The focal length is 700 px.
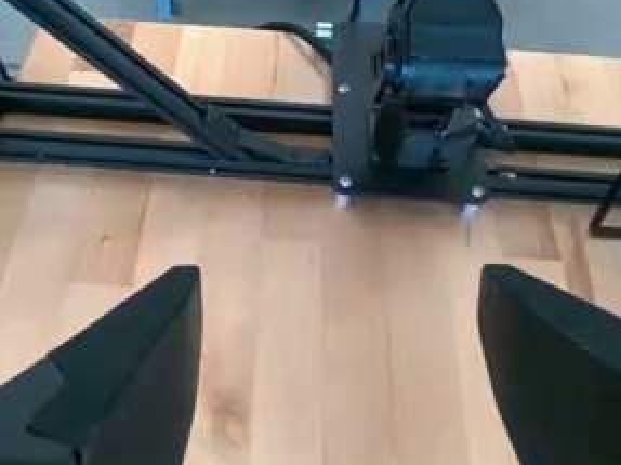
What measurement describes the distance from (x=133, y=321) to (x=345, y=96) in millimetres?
547

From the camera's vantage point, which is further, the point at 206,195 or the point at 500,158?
the point at 500,158

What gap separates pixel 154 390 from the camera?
0.076m

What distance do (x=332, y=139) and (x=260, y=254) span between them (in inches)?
5.21

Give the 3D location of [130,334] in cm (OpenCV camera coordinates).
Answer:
(-2.0, 1.1, 7.9)

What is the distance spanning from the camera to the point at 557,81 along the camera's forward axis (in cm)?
68.3

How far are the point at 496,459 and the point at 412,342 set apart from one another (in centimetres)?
9.3

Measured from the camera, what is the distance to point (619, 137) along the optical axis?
0.622 meters

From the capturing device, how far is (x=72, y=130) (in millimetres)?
580

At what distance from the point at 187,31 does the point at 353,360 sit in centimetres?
37.7

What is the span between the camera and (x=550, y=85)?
680 mm

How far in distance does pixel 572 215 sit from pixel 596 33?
176.2 centimetres

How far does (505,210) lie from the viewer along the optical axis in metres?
0.588

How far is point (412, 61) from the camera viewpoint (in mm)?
464

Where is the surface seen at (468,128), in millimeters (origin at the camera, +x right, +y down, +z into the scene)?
(132, -88, 584)

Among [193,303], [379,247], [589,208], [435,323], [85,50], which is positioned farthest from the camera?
[589,208]

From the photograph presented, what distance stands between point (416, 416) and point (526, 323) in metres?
0.403

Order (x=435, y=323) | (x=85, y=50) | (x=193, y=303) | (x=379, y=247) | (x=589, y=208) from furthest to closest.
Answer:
(x=589, y=208) > (x=379, y=247) > (x=435, y=323) > (x=85, y=50) > (x=193, y=303)

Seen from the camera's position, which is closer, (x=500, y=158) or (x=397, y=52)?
(x=397, y=52)

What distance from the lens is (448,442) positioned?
46.9cm

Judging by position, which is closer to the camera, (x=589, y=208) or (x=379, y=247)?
(x=379, y=247)

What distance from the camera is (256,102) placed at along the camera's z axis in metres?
0.600

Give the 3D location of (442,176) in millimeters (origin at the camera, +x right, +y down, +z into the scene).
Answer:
(107, -47, 571)
